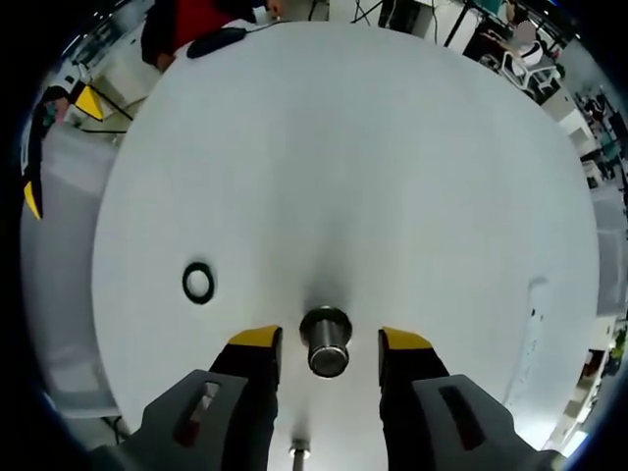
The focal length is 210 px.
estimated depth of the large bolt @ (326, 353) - 3.2 in
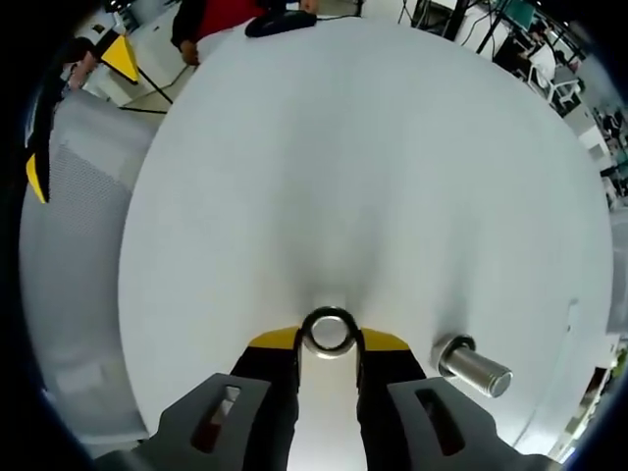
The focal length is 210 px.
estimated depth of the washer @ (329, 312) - 4.8 in
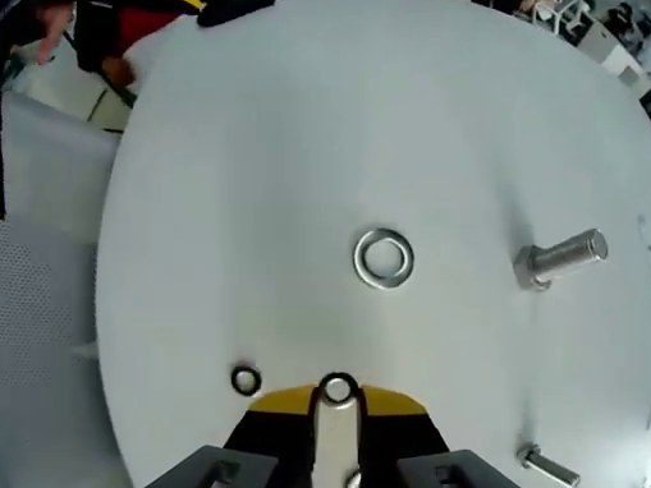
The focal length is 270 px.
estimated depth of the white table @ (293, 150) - 6.7 in
